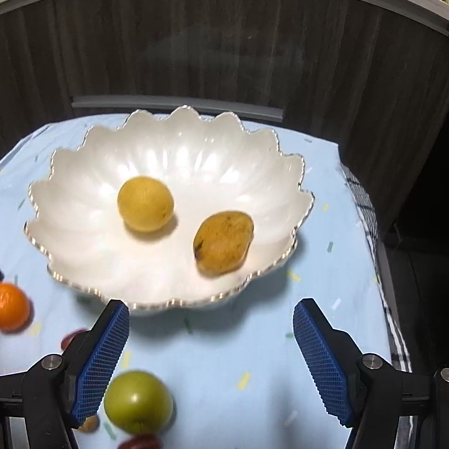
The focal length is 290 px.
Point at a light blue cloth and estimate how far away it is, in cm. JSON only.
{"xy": [270, 428], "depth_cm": 17.5}
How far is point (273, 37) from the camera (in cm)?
51.0
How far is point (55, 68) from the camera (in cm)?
62.6
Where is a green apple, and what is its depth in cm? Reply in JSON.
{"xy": [137, 400], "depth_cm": 15.4}
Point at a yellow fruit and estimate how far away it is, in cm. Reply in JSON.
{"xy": [145, 200], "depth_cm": 26.4}
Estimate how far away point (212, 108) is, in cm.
65.4
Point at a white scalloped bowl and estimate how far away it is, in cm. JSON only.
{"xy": [215, 166], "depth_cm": 36.0}
